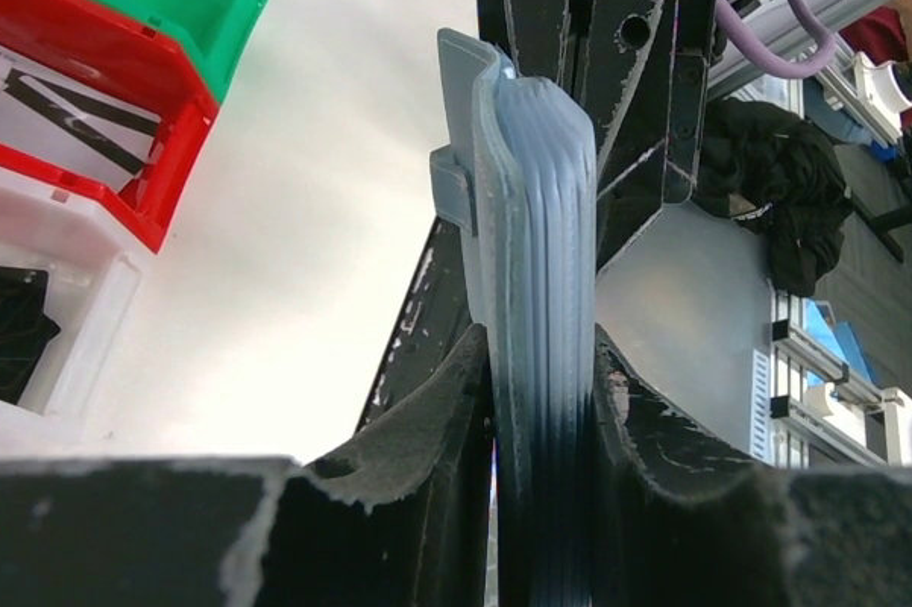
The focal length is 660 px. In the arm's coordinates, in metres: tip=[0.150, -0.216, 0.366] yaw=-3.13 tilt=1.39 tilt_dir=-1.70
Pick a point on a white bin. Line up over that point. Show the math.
White bin: at (18, 223)
Going straight down, the gripper lands at: (188, 481)
Gap right in the image ≈ -0.123 m
Gap up in the image ≈ 0.124 m
Image right, in the arm's axes = (cos(yaw), sin(yaw)) = (cos(-3.13), sin(-3.13)) = (-1.000, -0.012)
Image up, in the arm's axes = (-sin(yaw), cos(yaw)) = (0.012, -1.000)
Move = gap right × image right + gap up × image up = -0.123 × (-1.000, -0.012) + 0.124 × (0.012, -1.000) = (0.124, -0.123) m
New position = tip + move = (0.150, -0.216) + (0.124, -0.123) = (0.274, -0.339) m
Length of the move = √(0.124² + (-0.123)²) = 0.175 m
Already lined up (within 0.02 m)? 0.175 ≥ 0.02, so no
